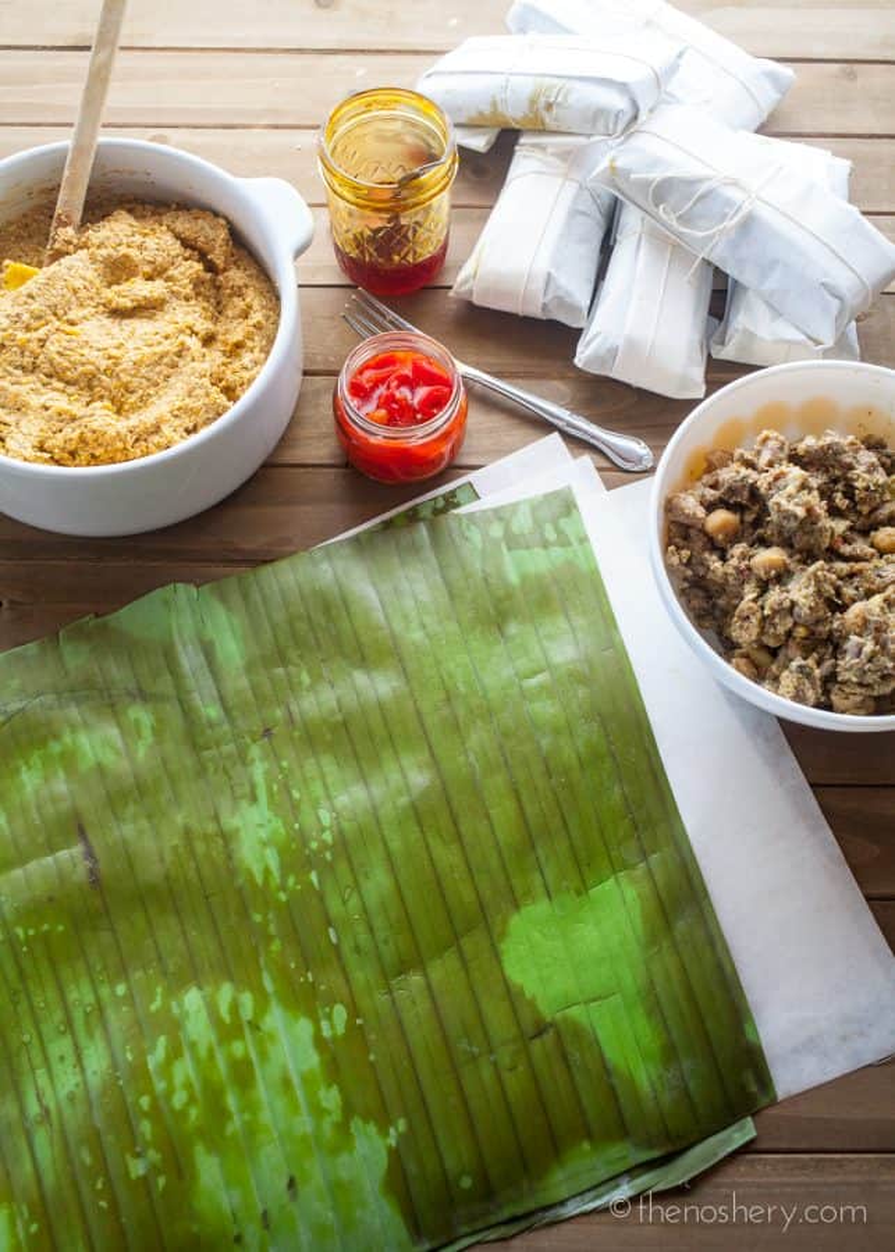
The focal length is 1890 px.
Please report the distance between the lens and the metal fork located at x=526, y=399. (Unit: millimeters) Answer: 940 mm
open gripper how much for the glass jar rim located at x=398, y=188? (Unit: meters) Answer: 0.068 m
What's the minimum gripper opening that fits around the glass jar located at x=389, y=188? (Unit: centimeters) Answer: 6.1 cm
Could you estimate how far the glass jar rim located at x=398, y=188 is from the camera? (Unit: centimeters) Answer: 90.5 cm
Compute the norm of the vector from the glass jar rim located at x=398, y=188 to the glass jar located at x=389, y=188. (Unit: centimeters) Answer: 0.5 cm
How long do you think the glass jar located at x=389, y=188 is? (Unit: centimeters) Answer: 10.2 cm
